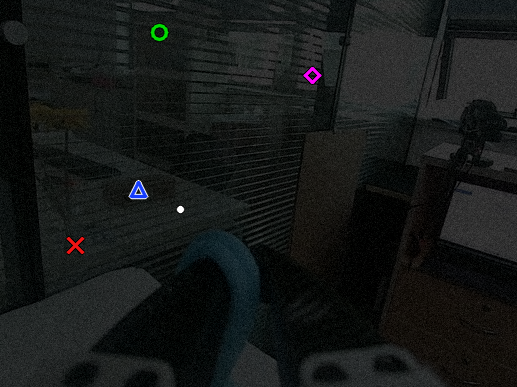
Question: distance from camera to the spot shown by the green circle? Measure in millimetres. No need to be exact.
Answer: 774 millimetres

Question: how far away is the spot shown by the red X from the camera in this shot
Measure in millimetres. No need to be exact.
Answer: 743 millimetres

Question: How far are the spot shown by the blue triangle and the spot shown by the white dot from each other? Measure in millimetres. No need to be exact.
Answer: 136 millimetres

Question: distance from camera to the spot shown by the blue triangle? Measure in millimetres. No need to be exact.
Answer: 829 millimetres

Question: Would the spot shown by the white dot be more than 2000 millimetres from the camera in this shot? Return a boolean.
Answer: false

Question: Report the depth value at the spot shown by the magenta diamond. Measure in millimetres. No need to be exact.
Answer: 1225 millimetres

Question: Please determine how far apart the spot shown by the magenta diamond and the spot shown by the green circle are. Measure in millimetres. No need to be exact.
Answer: 591 millimetres

